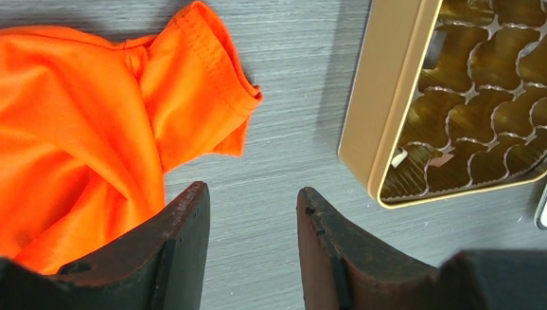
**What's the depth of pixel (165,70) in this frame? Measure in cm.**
Depth: 22.3 cm.

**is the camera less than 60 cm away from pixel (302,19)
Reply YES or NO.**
YES

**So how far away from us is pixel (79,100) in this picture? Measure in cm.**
Maybe 21.1 cm.

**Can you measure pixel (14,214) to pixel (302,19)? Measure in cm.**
I get 20.8 cm.

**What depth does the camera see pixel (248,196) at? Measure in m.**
Roughly 0.322 m from the viewpoint.

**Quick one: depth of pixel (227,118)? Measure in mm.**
234 mm or so.

